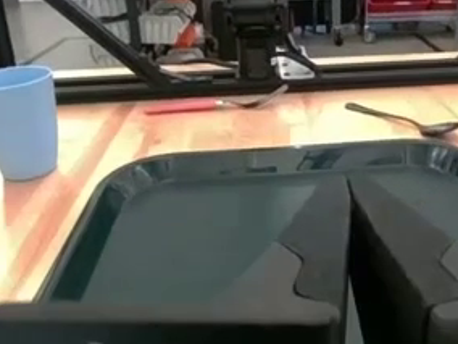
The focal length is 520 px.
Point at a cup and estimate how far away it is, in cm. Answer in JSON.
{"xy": [12, 89], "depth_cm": 47.3}
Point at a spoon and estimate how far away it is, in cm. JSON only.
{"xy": [445, 128], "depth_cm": 58.0}
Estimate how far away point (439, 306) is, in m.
0.057
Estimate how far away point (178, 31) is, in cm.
302.7
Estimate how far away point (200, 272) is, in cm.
36.7
